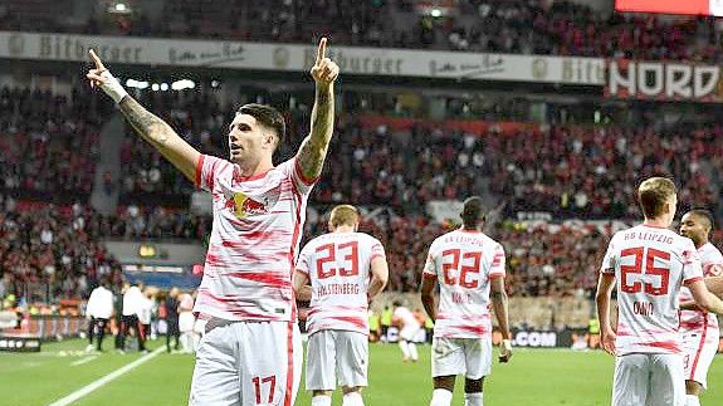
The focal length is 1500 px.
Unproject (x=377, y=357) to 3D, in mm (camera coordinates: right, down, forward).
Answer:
(423, 4004, 38767)

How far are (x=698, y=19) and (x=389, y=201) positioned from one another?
16.3 m

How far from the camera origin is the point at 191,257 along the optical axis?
56.9 m

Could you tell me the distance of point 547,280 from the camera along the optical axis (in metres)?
54.4

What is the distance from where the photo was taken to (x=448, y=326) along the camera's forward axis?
13.6m

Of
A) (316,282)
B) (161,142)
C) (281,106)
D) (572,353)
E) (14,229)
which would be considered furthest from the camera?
(281,106)

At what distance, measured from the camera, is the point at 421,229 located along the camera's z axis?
5671 cm

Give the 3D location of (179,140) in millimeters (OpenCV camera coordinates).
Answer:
(-960, -331, 7913)

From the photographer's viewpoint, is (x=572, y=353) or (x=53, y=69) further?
(x=53, y=69)

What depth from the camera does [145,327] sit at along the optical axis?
141 ft

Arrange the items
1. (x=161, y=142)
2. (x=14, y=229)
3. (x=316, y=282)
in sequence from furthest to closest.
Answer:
(x=14, y=229)
(x=316, y=282)
(x=161, y=142)

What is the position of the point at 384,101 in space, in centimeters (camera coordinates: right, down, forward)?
(98, -442, 6501)

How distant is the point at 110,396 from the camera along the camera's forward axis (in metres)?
21.9

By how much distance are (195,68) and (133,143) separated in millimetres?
3982

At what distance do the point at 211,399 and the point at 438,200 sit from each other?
51879 mm

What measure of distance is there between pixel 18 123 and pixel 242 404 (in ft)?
179

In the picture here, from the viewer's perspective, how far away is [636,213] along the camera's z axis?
193ft

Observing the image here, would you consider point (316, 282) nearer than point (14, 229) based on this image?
Yes

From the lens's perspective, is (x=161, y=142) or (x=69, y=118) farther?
(x=69, y=118)

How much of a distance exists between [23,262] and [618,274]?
44.1 meters

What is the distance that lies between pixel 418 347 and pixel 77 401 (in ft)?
91.6

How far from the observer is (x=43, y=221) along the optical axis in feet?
182

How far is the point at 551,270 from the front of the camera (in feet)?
180
